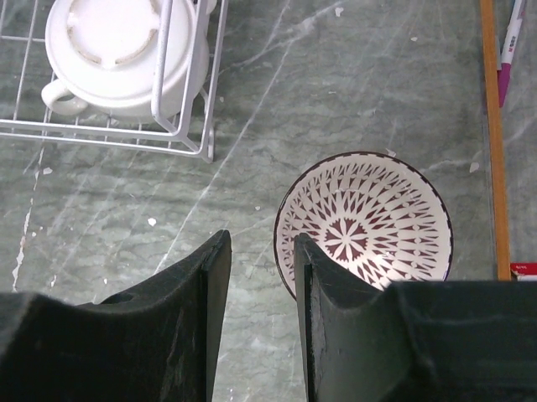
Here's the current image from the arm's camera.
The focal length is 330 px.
Looking at the image, how far left or right of the fingertips is the small handle at 54,91? A rough figure will do.
Lining my fingers up with the small handle at 54,91 takes a sideways move of 152 mm to the left.

Left or right of the gripper: the rack at 164,136?
In the photo, the rack at 164,136 is found to the left of the gripper.

How much reach is still needed along the approach axis to get level with the small handle at 54,91? A rough figure will do.
To be level with the small handle at 54,91, the gripper must still advance 121 mm.

